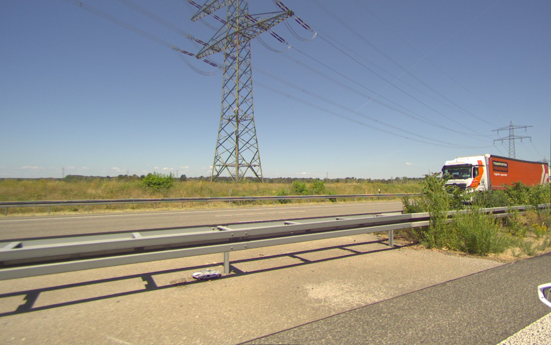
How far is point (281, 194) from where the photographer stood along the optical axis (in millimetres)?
25754

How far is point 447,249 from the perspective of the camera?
19.4 feet

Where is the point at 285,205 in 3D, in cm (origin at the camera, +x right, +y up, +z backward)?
(63, -225, -2178)

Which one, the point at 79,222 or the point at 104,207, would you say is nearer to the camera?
the point at 79,222

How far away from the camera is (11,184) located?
65.9 ft

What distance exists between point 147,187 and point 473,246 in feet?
76.8

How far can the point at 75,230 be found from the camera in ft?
29.3

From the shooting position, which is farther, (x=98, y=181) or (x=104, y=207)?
(x=98, y=181)

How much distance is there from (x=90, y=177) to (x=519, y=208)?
27254mm

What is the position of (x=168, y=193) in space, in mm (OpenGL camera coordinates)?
(-9257, -1552, -23884)

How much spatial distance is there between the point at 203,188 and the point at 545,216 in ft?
75.9

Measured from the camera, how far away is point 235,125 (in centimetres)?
4919

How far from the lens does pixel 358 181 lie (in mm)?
38524

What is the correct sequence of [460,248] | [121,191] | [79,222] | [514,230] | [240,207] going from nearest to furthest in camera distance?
[460,248], [514,230], [79,222], [240,207], [121,191]

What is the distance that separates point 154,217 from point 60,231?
15.1 ft

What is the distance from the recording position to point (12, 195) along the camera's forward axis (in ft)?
62.8

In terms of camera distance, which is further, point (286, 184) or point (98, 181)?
point (286, 184)

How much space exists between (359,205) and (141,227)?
564 inches

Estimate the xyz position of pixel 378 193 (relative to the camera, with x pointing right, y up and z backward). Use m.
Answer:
(11.56, -2.01, -32.28)

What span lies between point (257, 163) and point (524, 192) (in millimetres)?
39131

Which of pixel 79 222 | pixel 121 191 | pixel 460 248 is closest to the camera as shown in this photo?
pixel 460 248

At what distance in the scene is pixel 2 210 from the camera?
17690 mm

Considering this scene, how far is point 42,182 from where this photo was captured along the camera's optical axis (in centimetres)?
2098
